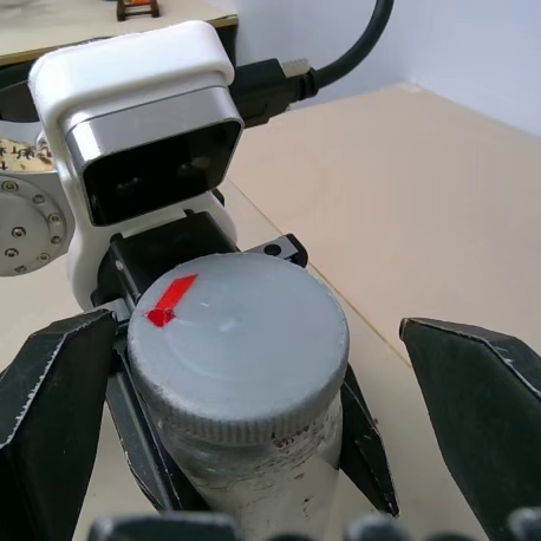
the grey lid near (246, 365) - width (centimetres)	4.5
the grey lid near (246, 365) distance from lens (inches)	3.7
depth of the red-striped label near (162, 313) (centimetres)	10.4
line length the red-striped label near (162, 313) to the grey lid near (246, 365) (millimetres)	23
